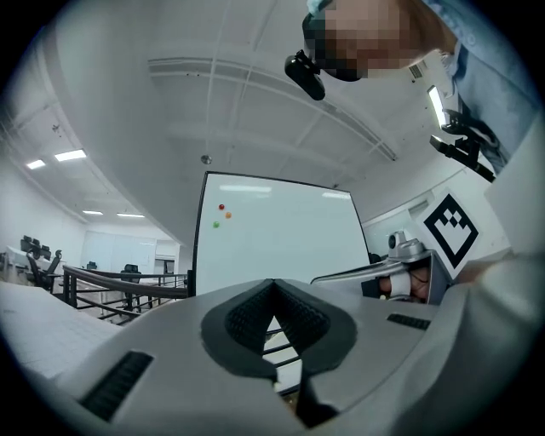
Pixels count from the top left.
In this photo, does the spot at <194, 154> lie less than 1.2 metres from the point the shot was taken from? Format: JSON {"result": false}
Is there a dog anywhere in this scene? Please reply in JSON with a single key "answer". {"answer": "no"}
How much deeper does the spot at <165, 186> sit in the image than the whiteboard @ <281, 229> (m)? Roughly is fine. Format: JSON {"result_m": 1.6}
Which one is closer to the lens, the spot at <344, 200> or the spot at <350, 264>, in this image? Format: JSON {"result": "spot at <350, 264>"}
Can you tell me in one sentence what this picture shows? A fisheye view from a gripper shows its dark jaws in front of a whiteboard in a bright, white-walled room, with a person leaning in at the upper right.
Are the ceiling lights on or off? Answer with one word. On
